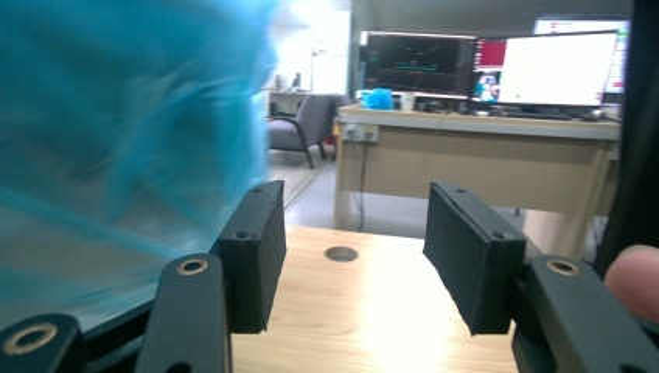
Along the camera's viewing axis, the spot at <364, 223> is 217.0 cm out.
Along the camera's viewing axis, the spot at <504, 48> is 182.0 cm out.
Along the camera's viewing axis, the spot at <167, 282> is 6.3 cm out.
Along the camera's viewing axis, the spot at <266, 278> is 7.9 cm out.
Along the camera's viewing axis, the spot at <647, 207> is 110.0 cm out.
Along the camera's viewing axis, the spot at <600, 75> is 161.7 cm out.
